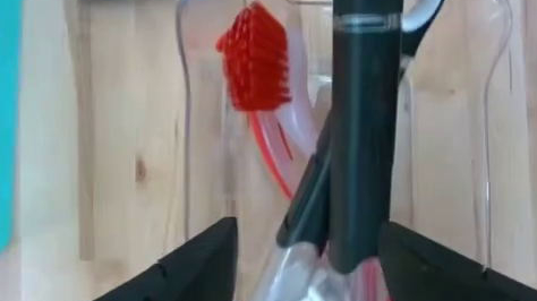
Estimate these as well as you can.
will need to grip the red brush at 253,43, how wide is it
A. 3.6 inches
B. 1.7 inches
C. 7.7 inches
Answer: B
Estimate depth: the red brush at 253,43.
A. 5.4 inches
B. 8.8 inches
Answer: B
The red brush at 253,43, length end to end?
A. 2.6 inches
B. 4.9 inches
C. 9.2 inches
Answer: A
